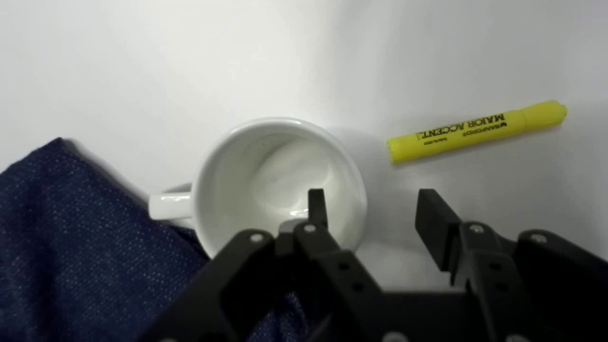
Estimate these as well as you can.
Input: How long is the yellow marker at (x=478, y=131) (millimeters)? A rough figure will do.
Output: I'd say 121 mm.
Input: distance from camera to the dark blue cloth at (x=81, y=246) (millimeters)? A rough figure will do.
Output: The depth is 256 mm.
Input: I'm about to grab the yellow marker at (x=478, y=131). How wide is it (millimeters)? A rough figure will do.
Output: That'd be about 17 mm.
